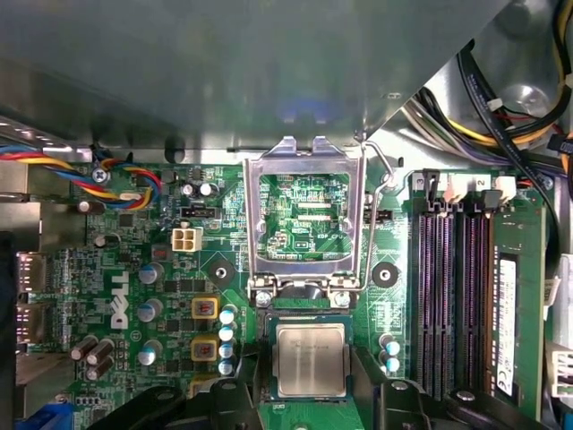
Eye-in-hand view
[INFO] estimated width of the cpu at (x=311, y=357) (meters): 0.029
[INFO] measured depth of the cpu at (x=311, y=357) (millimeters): 155
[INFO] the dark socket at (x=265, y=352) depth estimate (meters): 0.155
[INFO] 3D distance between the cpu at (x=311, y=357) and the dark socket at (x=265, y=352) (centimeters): 2.0
